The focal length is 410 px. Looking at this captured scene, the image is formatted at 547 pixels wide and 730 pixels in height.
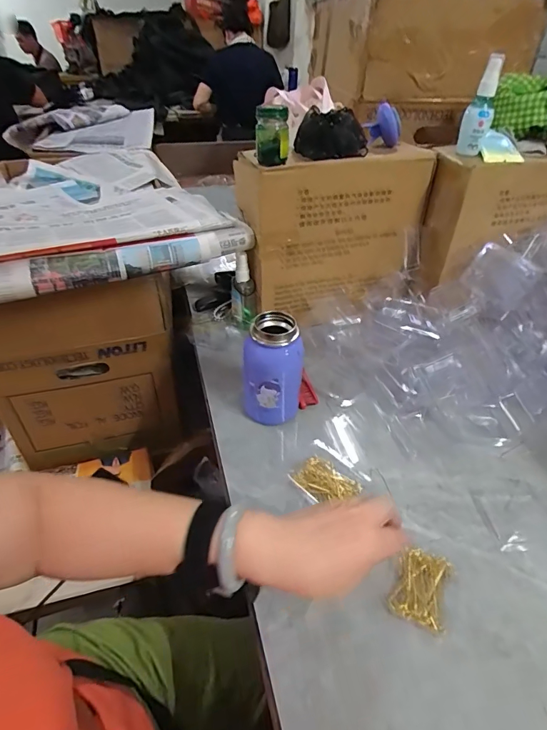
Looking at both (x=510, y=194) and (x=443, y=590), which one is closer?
(x=443, y=590)

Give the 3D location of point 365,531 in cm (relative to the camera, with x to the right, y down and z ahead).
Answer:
(7.3, 13.3, 32.9)

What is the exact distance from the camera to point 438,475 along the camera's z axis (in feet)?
1.641

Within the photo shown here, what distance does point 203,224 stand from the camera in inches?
25.29

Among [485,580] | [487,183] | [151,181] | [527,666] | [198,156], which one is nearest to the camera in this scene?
[527,666]

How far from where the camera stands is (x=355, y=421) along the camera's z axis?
0.549m

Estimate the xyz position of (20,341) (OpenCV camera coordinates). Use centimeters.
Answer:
(-42.2, -3.9, 68.6)

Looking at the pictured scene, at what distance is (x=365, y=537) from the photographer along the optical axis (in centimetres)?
32.8

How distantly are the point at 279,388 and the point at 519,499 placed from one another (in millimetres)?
308

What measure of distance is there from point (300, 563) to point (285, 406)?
24.2cm

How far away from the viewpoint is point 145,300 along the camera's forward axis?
0.713 meters

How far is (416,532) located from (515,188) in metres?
0.532

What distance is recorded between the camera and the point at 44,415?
2.601ft

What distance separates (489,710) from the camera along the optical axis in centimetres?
32.8

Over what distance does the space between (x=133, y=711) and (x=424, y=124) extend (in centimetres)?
99.1

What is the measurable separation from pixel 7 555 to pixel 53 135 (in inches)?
57.84

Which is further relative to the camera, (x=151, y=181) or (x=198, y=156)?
(x=198, y=156)

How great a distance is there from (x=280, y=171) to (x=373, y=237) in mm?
201

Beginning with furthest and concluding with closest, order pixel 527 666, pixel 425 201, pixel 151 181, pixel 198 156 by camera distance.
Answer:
1. pixel 198 156
2. pixel 151 181
3. pixel 425 201
4. pixel 527 666

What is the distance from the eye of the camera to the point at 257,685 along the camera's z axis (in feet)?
1.604

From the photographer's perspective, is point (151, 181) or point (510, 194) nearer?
point (510, 194)

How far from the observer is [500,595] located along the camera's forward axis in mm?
394

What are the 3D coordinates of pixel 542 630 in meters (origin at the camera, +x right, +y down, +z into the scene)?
(0.243, 0.240, 0.372)
